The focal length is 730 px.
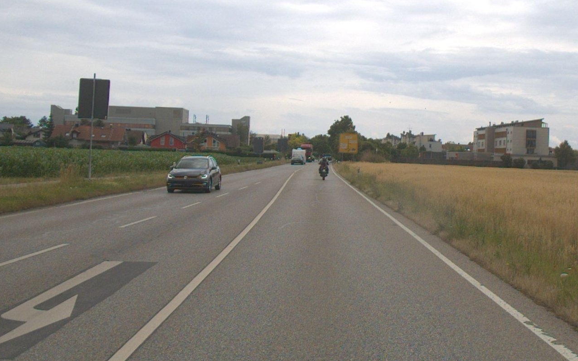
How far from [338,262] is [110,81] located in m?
21.9

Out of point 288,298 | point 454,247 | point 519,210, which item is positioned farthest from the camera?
point 519,210

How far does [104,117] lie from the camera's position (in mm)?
30699

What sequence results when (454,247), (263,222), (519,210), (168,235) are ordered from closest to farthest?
(454,247) < (168,235) < (519,210) < (263,222)

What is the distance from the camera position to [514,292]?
29.0ft

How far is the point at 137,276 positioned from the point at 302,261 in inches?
109

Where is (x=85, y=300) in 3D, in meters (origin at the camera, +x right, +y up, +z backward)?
(-2.15, -1.22, -8.00)

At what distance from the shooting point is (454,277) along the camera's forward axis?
9.95 m

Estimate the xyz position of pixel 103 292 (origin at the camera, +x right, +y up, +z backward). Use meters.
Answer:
(-2.09, -1.20, -8.52)

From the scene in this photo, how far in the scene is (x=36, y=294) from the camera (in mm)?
8296

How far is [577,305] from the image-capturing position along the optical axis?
7.46m

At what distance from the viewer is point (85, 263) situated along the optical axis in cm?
1070

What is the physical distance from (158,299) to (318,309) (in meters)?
1.77

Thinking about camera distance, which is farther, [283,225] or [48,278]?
[283,225]

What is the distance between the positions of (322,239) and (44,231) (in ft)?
18.8

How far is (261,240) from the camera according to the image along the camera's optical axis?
1401 centimetres

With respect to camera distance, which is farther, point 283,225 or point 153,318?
point 283,225

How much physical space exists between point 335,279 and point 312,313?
7.15 feet

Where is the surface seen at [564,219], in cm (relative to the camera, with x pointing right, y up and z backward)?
(493, -67, -1286)

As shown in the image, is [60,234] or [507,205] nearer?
[60,234]

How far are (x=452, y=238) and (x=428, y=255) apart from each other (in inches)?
81.3

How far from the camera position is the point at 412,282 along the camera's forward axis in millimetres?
9359

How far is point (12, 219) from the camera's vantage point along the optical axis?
18.4m
